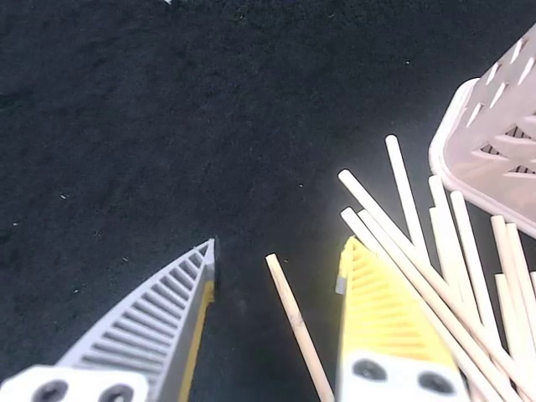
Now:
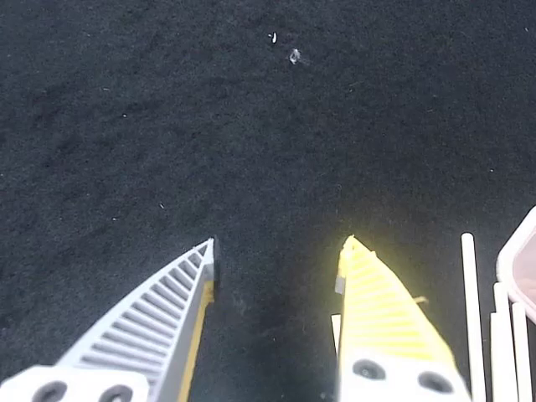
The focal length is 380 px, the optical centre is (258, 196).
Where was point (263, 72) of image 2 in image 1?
[141, 25]
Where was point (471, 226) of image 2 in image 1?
[393, 128]
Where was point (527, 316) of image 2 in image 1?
[467, 201]
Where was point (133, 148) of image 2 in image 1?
[17, 144]
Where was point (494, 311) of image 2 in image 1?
[432, 205]
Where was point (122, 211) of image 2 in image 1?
[21, 213]
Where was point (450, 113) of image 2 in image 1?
[351, 17]
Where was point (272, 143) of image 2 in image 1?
[168, 98]
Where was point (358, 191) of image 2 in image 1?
[270, 124]
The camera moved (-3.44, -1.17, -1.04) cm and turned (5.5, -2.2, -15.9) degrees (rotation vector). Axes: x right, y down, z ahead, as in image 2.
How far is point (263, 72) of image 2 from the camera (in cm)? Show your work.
Same point in image 1: (141, 25)
Lens distortion: small
Without the rotation = (141, 25) rotated by (-5.5, 2.2, 15.9) degrees = (205, 46)
Shift in x = 205 - 263 = -58 px
Pixels from centre = 205 - 258 = -53 px
Depth = (focal length * move right - pixels from centre * move ahead) / shift = (380 * (-3.44) - (-53) * (-1.04)) / (-58) = (-1307.2 - 55.12) / (-58) = -1362.32 / (-58) = 23.5 cm
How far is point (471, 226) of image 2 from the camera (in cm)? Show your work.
Same point in image 1: (393, 128)
Lens distortion: small
Without the rotation = (393, 128) rotated by (-5.5, 2.2, 15.9) degrees = (417, 206)
Shift in x = 417 - 471 = -54 px
Pixels from centre = 417 - 258 = 159 px
Depth = (focal length * move right - pixels from centre * move ahead) / shift = (380 * (-3.44) - 159 * (-1.04)) / (-54) = (-1307.2 - (-165.36)) / (-54) = -1141.84 / (-54) = 21.1 cm
